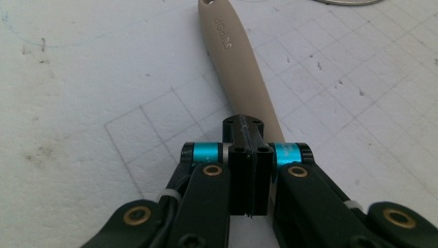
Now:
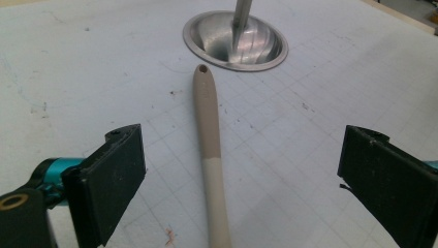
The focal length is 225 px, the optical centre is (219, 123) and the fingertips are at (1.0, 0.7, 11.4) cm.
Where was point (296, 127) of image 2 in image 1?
[431, 97]
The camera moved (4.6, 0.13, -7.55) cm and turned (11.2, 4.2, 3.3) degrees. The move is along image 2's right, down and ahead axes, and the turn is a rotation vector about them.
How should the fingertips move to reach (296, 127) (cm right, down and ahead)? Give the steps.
In image 1: (431, 97)
Lens distortion: small
Without the rotation = (431, 97) rotated by (-11.2, -4.2, -3.3) degrees = (400, 130)
Shift in x = 400 − 296 = 104 px
Pixels from centre = 400 − 219 = 181 px
Depth = (focal length × move right − pixels from centre × move ahead) / shift = (225 × 4.6 − 181 × (-7.55)) / 104 = (1035 − (-1366.55)) / 104 = 2401.55 / 104 = 23.1 cm
Right of the camera = (x − centre x) × depth / focal length = (296 − 219) × 23.1 / 225 = 7.9 cm
Down from the camera = (y − centre y) × depth / focal length = (127 − 123) × 23.1 / 225 = 0.4 cm
Offset = (right, down, depth) − fingertips = (7.9, 0.4, 23.1) − (1.0, 0.7, 11.4) = (6.9, -0.3, 11.7) cm
Would closing now pinch that exact spot? no
